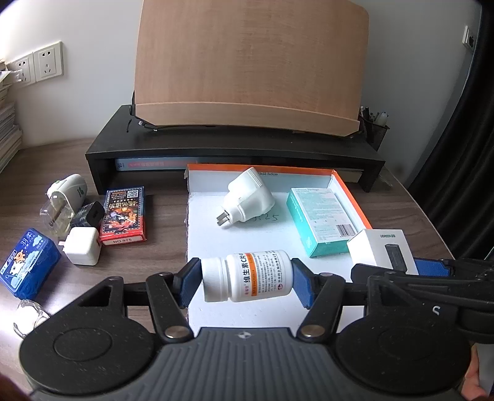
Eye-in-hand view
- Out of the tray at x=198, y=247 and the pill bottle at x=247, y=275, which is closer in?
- the pill bottle
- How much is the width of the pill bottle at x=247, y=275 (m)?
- ~0.029 m
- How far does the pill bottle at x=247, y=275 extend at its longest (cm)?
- ~5.3 cm
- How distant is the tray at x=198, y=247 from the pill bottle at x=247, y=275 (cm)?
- ~15.1 cm
